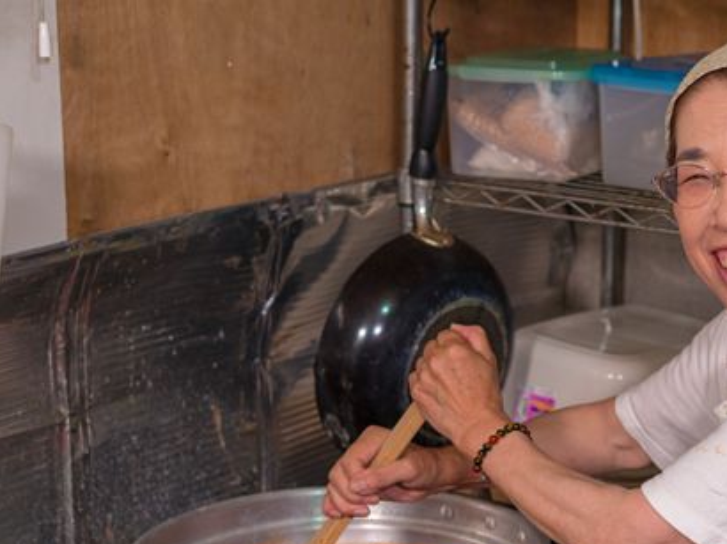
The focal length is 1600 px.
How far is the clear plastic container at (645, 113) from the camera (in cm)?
207.4
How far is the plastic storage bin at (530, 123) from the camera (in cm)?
216.2
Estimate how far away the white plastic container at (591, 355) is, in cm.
222.5
